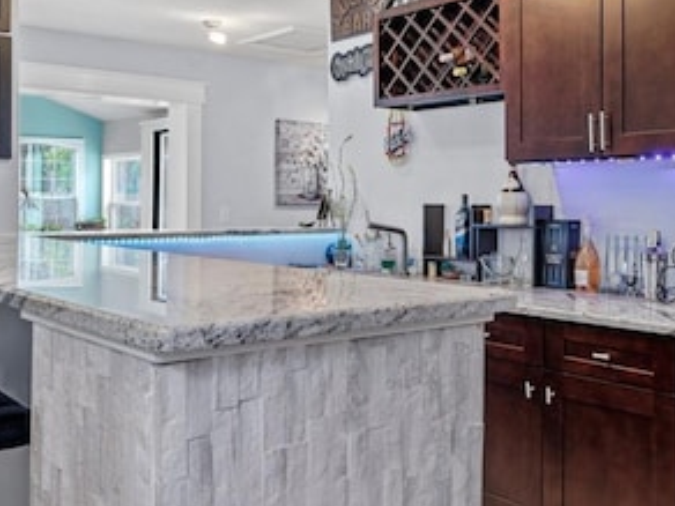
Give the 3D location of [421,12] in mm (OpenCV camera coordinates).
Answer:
(399, -1152, 3651)

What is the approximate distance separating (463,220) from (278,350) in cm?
278

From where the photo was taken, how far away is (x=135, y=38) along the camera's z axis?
587cm

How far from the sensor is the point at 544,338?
9.06 ft

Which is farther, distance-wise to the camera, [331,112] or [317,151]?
[317,151]

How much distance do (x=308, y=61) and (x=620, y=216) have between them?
4174mm

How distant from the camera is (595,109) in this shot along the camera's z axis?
2942 mm

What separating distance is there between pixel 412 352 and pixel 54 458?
57 centimetres

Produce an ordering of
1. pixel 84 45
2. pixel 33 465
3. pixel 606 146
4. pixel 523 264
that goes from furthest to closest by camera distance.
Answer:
1. pixel 84 45
2. pixel 523 264
3. pixel 606 146
4. pixel 33 465

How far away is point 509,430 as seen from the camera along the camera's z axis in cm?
288

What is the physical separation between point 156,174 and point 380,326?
7.85m

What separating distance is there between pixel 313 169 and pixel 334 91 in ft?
8.97

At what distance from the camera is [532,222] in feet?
11.3

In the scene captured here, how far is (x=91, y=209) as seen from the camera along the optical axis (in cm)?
1047

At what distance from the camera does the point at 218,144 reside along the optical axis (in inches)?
257

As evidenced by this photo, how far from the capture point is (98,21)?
5338 mm

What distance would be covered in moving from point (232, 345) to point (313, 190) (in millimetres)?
6323

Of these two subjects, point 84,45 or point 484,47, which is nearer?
point 484,47

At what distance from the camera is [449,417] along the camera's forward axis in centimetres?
129

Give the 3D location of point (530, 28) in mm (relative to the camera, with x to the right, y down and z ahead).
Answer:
(777, -913, 3131)

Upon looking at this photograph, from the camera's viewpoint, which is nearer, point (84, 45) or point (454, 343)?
point (454, 343)

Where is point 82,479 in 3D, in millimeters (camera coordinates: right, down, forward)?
(-366, 321, 1101)

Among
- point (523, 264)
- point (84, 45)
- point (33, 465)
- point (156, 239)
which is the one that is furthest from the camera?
point (84, 45)
